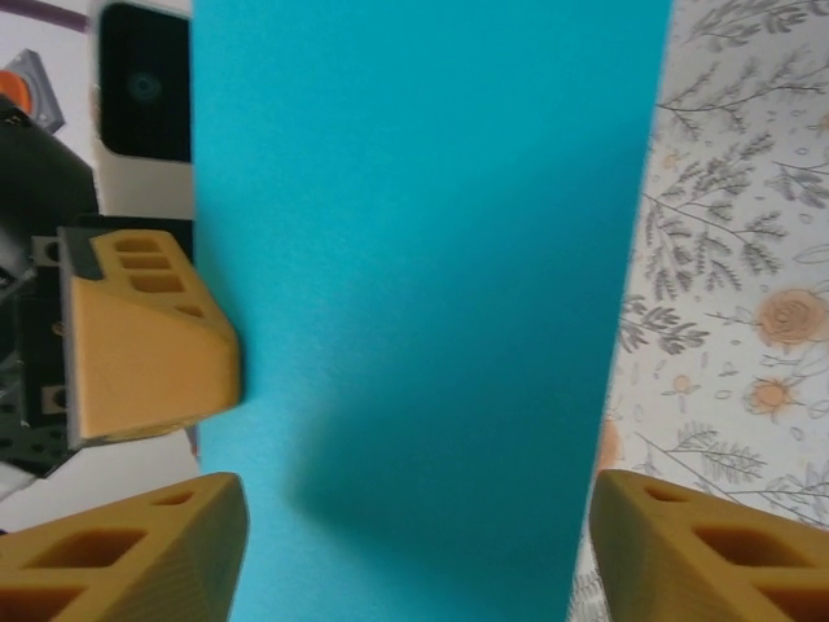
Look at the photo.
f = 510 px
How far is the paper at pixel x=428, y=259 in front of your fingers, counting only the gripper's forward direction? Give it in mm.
10
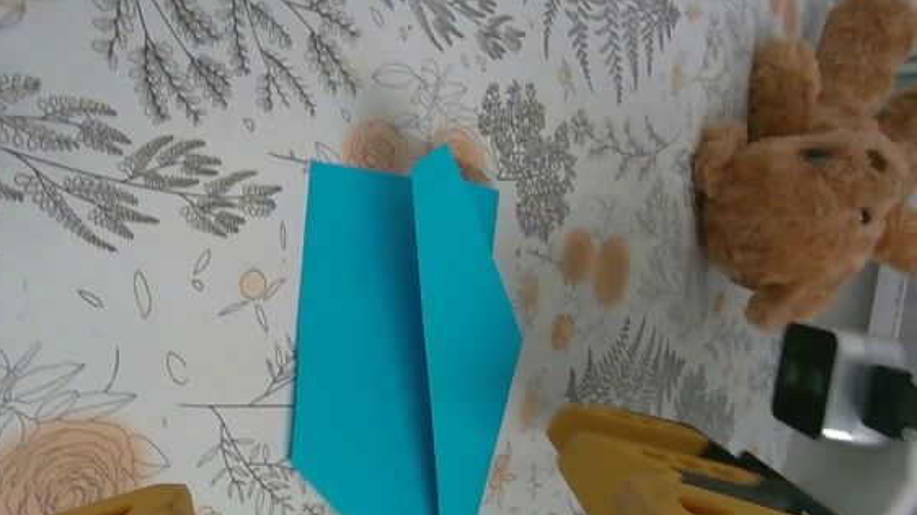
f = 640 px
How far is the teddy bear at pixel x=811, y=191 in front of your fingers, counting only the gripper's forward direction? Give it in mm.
300
